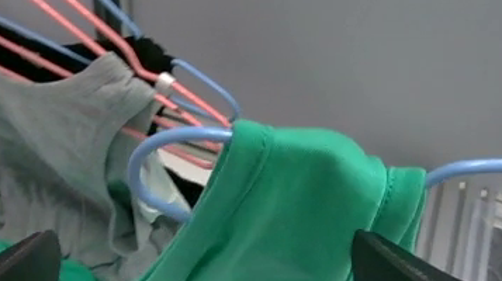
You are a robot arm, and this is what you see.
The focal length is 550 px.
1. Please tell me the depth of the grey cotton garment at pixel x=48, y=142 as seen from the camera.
Approximately 452 millimeters.
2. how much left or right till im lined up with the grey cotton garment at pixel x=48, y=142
131 millimeters to the left, more or less.
